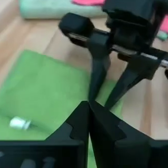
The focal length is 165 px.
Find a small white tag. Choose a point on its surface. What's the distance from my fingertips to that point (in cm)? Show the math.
Where the fingertips would meet: at (86, 107), depth ≈ 11.0 cm
Small white tag: at (20, 123), depth ≈ 20.0 cm
Forward = object depth − fingertip depth = 20.0 − 11.0 = 9.0 cm
Right of the fingertips ≈ -7.3 cm
Down from the fingertips ≈ 3.5 cm
Distance = √(forward² + right² + down²) = √(9.0² + (-7.3)² + 3.5²) = 12.1 cm
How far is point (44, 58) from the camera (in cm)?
26.7
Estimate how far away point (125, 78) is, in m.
0.200
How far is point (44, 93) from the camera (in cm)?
22.8
